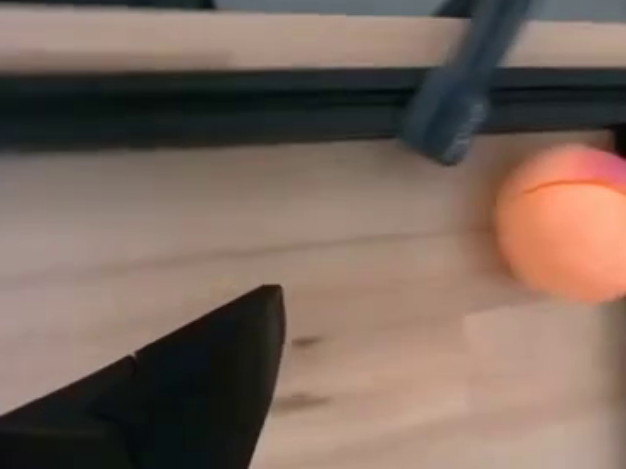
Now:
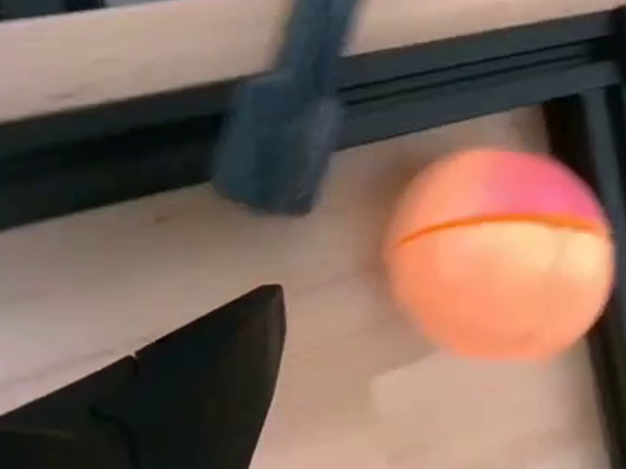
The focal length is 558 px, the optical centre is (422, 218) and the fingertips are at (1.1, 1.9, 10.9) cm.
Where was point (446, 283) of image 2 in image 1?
[545, 225]
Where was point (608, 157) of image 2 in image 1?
out of view
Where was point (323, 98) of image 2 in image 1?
[483, 89]
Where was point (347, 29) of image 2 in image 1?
[506, 48]
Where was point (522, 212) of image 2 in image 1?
[606, 180]
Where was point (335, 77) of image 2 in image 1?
[489, 80]
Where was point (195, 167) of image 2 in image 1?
[378, 125]
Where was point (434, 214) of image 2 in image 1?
[541, 178]
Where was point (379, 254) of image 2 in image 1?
[487, 216]
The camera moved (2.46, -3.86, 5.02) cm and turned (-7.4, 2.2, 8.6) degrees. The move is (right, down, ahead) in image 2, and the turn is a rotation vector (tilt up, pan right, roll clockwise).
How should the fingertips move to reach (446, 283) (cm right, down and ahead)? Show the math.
Same point in image 1: (545, 225)
Lens distortion: small
Without the rotation = (545, 225) rotated by (7.4, -2.2, -8.6) degrees = (518, 136)
Parallax in y = 136 - 283 = -147 px
Pixels from centre = 136 - 218 = -82 px
Depth = (focal length * move down - pixels from centre * move ahead) / parallax = (558 * (-3.86) - (-82) * 5.02) / (-147) = (-2153.88 - (-411.64)) / (-147) = -1742.24 / (-147) = 11.9 cm
Right of the camera = (x - centre x) * depth / focal length = (446 - 422) * 11.9 / 558 = 0.5 cm
Down from the camera = (y - centre y) * depth / focal length = (283 - 218) * 11.9 / 558 = 1.4 cm
Offset = (right, down, depth) - fingertips = (0.5, 1.4, 11.9) - (1.1, 1.9, 10.9) = (-0.6, -0.5, 1.0) cm
Between the fingers? maybe
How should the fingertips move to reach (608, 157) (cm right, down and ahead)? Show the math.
Same point in image 1: out of view, so can't triangulate
Depth by eye: about 15.3 cm
Right of the camera = (x - centre x) * depth / focal length = (608 - 422) * 15.3 / 558 = 5.1 cm
Down from the camera = (y - centre y) * depth / focal length = (157 - 218) * 15.3 / 558 = -1.7 cm
Offset = (right, down, depth) - fingertips = (5.1, -1.7, 15.3) - (1.1, 1.9, 10.9) = (4.0, -3.6, 4.4) cm
Between the fingers? no
